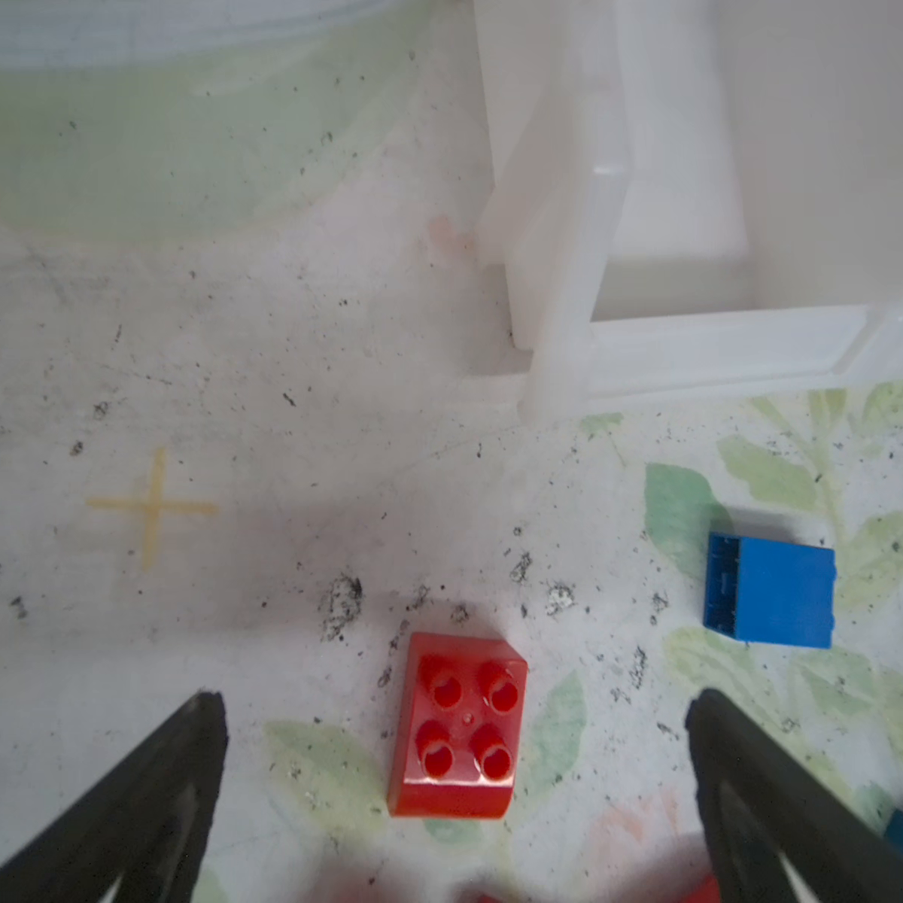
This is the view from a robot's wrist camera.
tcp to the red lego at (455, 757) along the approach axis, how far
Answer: 2.1 centimetres
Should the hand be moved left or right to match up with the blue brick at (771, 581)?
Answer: right
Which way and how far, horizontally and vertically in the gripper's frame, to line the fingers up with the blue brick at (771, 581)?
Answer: 10.0 centimetres to the right / 2.5 centimetres down
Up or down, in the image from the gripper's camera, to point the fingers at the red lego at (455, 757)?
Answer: down
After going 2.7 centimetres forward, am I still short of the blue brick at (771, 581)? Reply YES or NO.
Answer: YES
